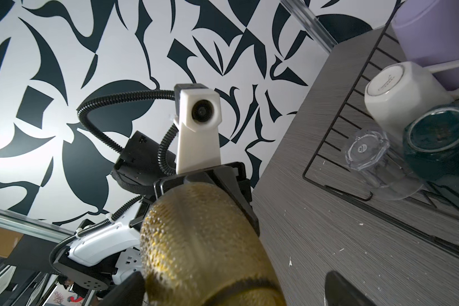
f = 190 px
alignment move for the plain white mug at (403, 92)? [millimeters] No need to be exact. 207mm to the right / 64mm up
How far left or right should I steer the arm to line up with the olive-brown dimpled cup? [millimeters] No need to be exact. 9mm to the left
From the tips of the fingers, how far forward along the approach axis is the plain white mug? [millimeters] No need to be exact. approximately 194mm
what depth is the olive-brown dimpled cup at
[millimeters] No need to be exact. approximately 74mm
